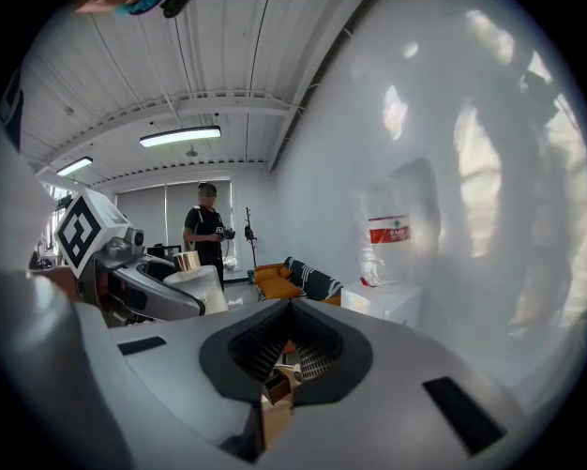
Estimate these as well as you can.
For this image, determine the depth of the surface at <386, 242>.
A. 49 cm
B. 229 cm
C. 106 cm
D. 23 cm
A.
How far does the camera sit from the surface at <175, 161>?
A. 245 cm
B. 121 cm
A.
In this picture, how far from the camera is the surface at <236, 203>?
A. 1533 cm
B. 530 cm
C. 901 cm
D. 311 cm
D.
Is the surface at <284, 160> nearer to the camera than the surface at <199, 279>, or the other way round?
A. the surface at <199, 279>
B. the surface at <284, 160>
A.
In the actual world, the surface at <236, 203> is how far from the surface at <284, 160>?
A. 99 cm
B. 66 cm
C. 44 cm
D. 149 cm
D.
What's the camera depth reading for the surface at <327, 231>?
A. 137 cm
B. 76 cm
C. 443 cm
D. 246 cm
A.
